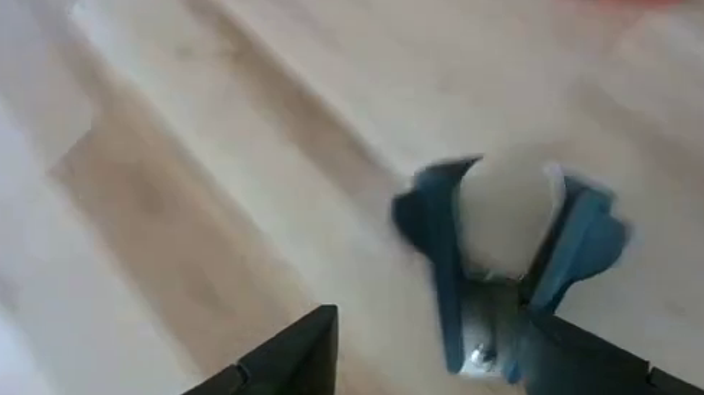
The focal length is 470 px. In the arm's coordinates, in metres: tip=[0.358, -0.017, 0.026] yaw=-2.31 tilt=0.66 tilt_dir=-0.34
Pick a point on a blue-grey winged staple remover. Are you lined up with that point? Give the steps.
Blue-grey winged staple remover: pixel (507, 265)
Spot straight below the gripper: (451, 341)
Gap right in the picture ≈ 0.017 m
Gap up in the picture ≈ 0.020 m
Picture right, in the arm's axes = (cos(yaw), sin(yaw)) = (cos(-2.31), sin(-2.31)) = (-0.674, -0.739)
Picture up, in the arm's axes = (-sin(yaw), cos(yaw)) = (0.739, -0.674)
Move = gap right × picture right + gap up × picture up = 0.017 × (-0.674, -0.739) + 0.020 × (0.739, -0.674) = (0.003, -0.026) m
New position = tip + move = (0.358, -0.017) + (0.003, -0.026) = (0.361, -0.043) m
Distance to move = √(0.003² + (-0.026)²) = 0.026 m
Lined up (within 0.02 m)? 0.026 ≥ 0.02, so no
